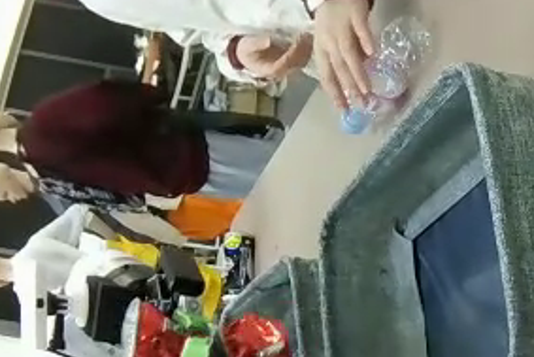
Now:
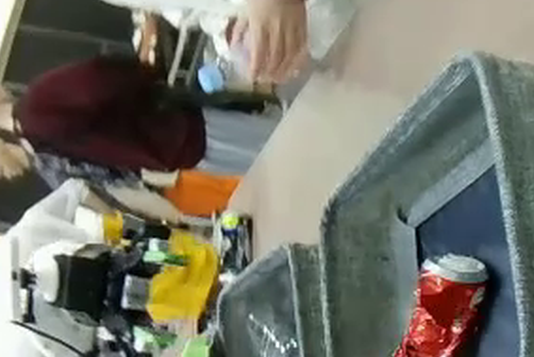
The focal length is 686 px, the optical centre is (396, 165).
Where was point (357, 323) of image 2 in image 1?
[356, 335]
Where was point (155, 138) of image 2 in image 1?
[158, 162]
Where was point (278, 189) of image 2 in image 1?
[279, 209]
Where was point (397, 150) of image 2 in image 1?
[392, 162]
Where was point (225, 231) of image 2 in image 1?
[228, 252]
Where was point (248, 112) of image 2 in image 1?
[250, 136]
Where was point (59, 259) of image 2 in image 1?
moved
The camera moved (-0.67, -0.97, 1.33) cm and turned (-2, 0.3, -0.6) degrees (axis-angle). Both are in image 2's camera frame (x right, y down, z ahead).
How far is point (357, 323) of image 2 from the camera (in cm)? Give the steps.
Same point in image 1: (356, 335)
Lens distortion: small
With the camera's turn undone = (356, 335) rotated by (2, -0.3, 0.6) degrees = (351, 309)
Parallax in y = 309 - 323 = -14 px
Pixels from centre = 309 - 165 = 144 px
Depth = (focal length * move down - pixels from centre * move ahead) / parallax = (686 * (-0.97) - 144 * 1.33) / (-14) = (-665.42 - 191.52) / (-14) = -856.94 / (-14) = 61.2 cm
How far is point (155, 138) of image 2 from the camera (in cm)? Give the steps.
Same point in image 1: (158, 162)
Lens distortion: too large to triangulate
Estimated depth: about 244.0 cm
